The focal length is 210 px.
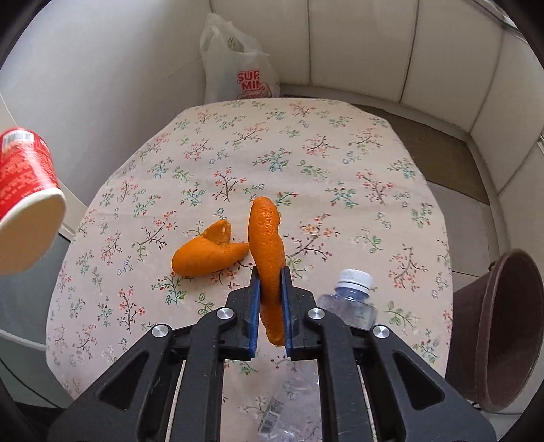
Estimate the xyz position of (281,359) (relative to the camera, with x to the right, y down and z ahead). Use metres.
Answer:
(0.009, 0.132, 0.170)

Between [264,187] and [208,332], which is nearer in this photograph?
[208,332]

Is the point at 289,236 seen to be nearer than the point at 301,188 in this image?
Yes

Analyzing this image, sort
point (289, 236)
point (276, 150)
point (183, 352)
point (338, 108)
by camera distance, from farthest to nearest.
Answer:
point (338, 108), point (276, 150), point (289, 236), point (183, 352)

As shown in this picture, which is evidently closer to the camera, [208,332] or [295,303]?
[208,332]

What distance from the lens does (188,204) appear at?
27.4 centimetres

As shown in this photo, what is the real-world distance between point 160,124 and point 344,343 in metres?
0.75

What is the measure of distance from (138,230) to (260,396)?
0.867 feet

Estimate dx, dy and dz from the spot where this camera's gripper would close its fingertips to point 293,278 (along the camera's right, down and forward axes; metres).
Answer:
(0.021, 0.021, 0.081)

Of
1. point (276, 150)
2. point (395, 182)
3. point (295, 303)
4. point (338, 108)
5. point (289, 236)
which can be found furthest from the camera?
point (338, 108)

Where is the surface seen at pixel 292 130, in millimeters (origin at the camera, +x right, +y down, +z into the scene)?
(35, -156, 332)

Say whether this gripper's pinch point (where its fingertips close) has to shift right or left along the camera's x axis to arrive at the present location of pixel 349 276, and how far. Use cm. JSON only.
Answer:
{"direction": "right", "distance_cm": 6.6}

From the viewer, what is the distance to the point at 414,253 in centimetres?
20.6

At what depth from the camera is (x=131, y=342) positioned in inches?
7.15

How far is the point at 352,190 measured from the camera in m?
0.26

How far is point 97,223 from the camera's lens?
0.28m

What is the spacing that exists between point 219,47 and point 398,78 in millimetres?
693

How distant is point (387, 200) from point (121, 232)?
1.271 feet

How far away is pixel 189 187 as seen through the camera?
0.29m

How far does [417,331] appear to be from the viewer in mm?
163

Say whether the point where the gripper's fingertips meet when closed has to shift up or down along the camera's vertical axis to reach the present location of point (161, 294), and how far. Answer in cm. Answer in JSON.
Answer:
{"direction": "down", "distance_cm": 4.9}

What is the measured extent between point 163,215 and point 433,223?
375mm

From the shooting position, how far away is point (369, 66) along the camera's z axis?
23.34 inches

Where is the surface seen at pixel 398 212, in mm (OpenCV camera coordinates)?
(163, -13, 236)

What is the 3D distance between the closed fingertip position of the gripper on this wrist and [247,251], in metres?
0.10

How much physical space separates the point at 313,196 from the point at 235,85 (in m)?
0.64

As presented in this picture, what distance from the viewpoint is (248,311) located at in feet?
0.27
